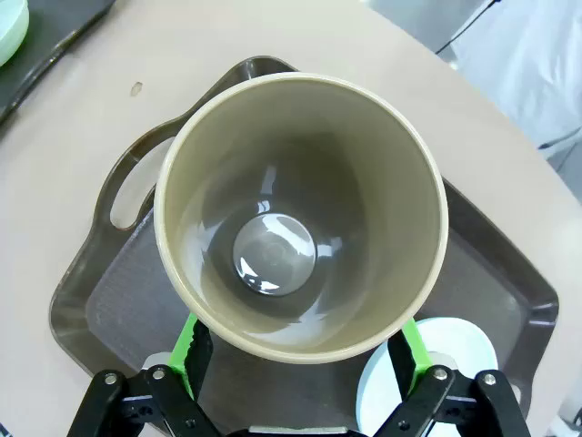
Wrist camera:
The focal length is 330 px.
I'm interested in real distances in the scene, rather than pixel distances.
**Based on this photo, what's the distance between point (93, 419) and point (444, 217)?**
Roughly 11.8 centimetres.

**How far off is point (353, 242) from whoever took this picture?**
Roughly 15.7 centimetres.

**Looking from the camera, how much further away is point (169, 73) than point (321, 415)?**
Roughly 3.6 centimetres.

